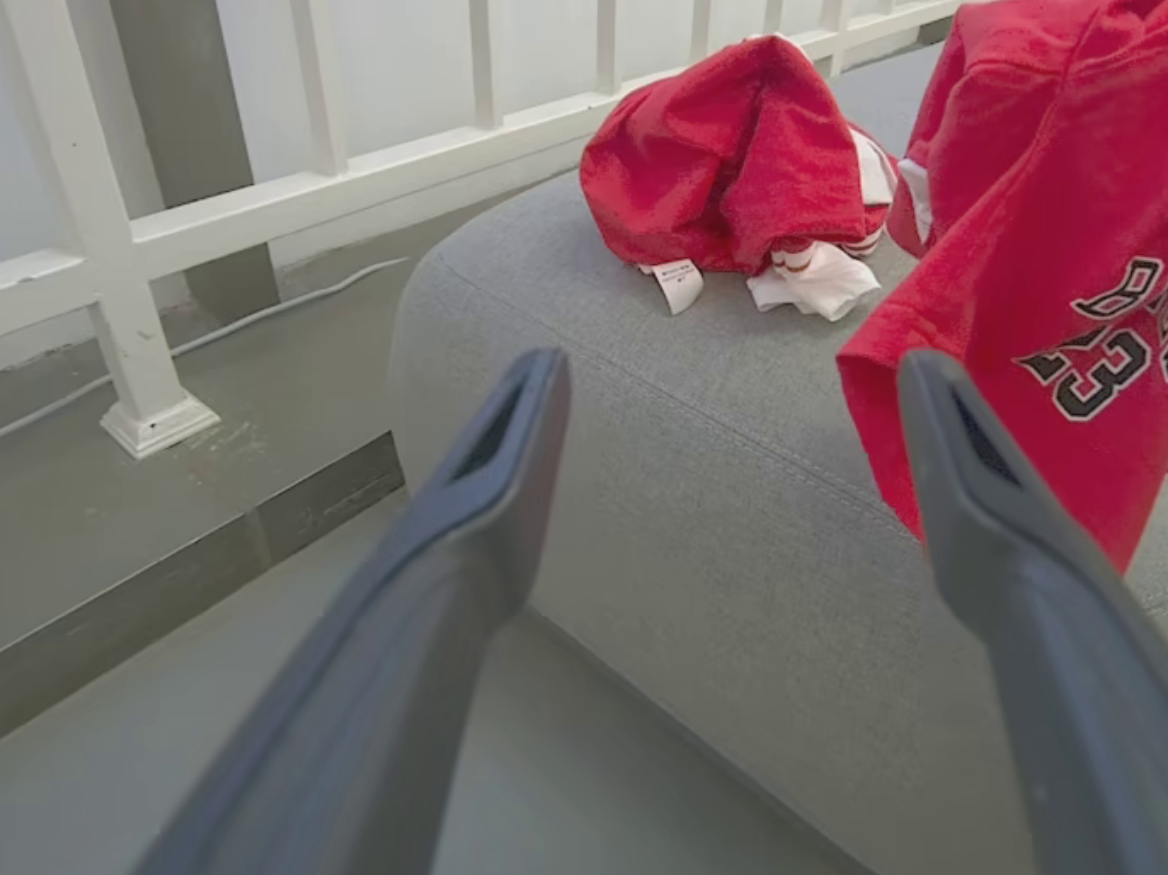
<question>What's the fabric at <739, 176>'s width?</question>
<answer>16.7 centimeters</answer>
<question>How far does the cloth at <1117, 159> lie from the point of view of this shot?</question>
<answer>22.4 centimeters</answer>
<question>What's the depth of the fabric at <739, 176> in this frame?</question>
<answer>48.2 centimeters</answer>
